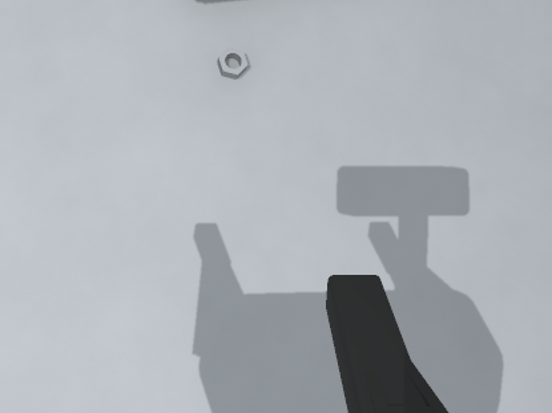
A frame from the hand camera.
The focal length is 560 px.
From where this photo was taken, how far away is the nut at (x=236, y=56)? -> 33.6 centimetres
Along the viewing direction, how far away is point (x=359, y=144)? -> 35.1 centimetres
What's the distance from my viewpoint to point (x=220, y=13)? -> 34.3 centimetres
please estimate depth for point (x=446, y=53) -> 37.4 centimetres
How far is point (x=381, y=25) from me, looking through this camera? -> 36.6 centimetres
Estimate how far from the lens point (x=399, y=221) is. -> 35.0 centimetres
